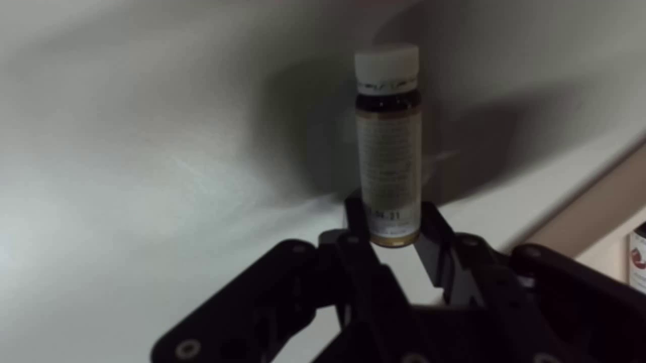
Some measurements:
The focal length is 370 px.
In the real world, the longest dimension of the bottle at <388, 161> is about 77mm.
The bottle at <388, 161> is approximately 24mm in width.
